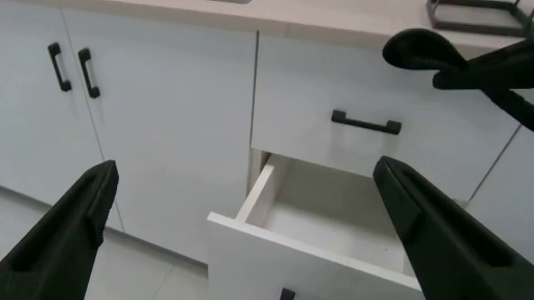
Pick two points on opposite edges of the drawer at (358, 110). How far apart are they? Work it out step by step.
True size: about 36.4 cm
Edge pixels: (257, 85), (503, 146)
Size in pixels = sqrt((503 - 257)^2 + (146 - 85)^2) = 253 px
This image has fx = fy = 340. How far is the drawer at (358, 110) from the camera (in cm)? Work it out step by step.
Distance from the camera = focal length * true size / size in pixels = 340 * 36.4 / 253 = 48.9 cm
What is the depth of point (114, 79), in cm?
66.2
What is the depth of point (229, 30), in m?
0.513
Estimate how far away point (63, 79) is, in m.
0.704
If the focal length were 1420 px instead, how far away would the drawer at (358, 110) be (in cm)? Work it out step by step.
Distance from the camera = focal length * true size / size in pixels = 1420 * 36.4 / 253 = 204.3 cm
